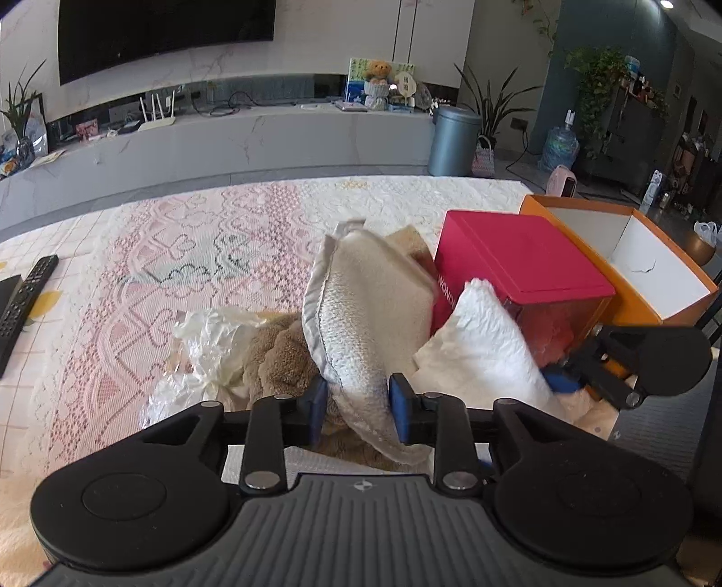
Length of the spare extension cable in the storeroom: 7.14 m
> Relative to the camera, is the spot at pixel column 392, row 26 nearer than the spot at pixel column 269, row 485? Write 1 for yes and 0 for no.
0
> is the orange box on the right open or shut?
open
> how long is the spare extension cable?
7.14 m
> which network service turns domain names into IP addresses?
DNS
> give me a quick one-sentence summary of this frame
A black two-jaw gripper is at a pale cloth on a cluttered, cloth-covered table, with boxes nearby and a living room behind.
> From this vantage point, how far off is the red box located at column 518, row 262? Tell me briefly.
Roughly 224 millimetres from the viewpoint.
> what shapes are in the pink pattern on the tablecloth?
lacy hearts
